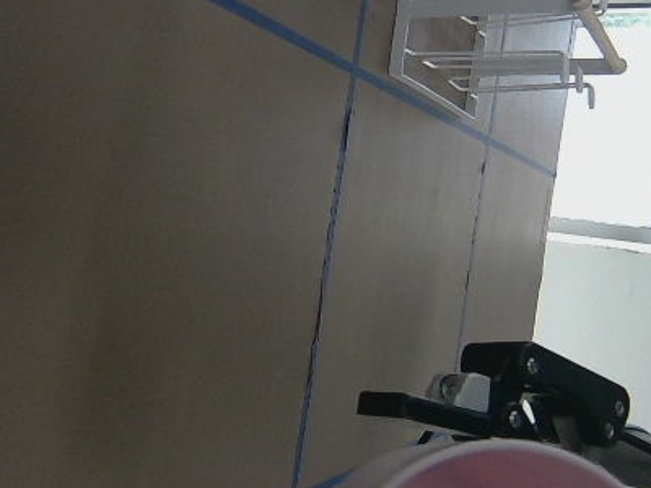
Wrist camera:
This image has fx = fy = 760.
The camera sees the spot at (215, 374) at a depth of 22.2 inches.
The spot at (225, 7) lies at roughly 20.2 inches from the camera.
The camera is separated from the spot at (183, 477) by 21.5 inches.
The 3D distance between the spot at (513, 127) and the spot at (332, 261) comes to 21.1 inches.
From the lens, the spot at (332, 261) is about 27.6 inches away.
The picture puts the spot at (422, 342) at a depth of 36.5 inches.
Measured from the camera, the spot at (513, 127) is 44.3 inches away.
